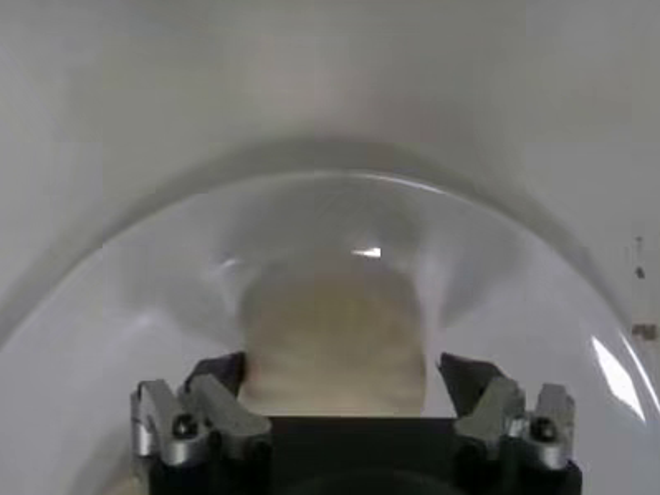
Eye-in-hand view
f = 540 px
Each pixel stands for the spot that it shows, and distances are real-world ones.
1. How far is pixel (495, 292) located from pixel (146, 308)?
~156 mm
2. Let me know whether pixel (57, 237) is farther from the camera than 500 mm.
no
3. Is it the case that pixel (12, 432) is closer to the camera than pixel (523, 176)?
yes
